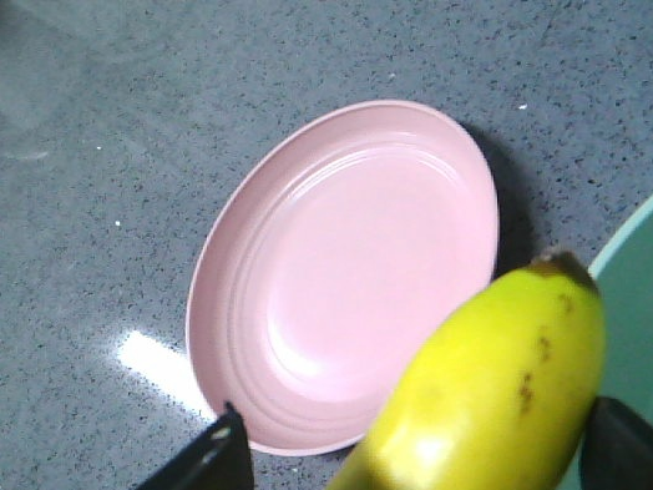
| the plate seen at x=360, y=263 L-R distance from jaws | 2 cm left. |
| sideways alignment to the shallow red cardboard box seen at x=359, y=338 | Can't see any shallow red cardboard box. |
